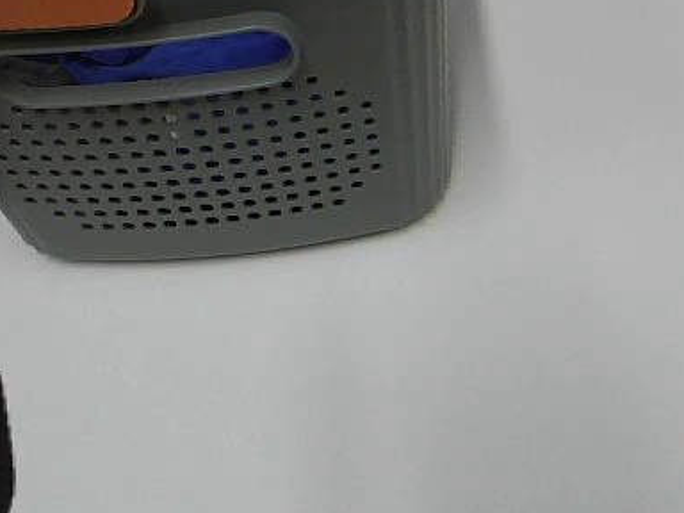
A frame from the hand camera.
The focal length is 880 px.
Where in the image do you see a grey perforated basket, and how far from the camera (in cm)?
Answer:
(223, 143), 38.0 centimeters
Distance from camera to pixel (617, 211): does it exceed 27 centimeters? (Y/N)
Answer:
Y.
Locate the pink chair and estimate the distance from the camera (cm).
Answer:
No pink chair in this image.
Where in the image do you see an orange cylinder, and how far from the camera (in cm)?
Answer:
No orange cylinder in view.
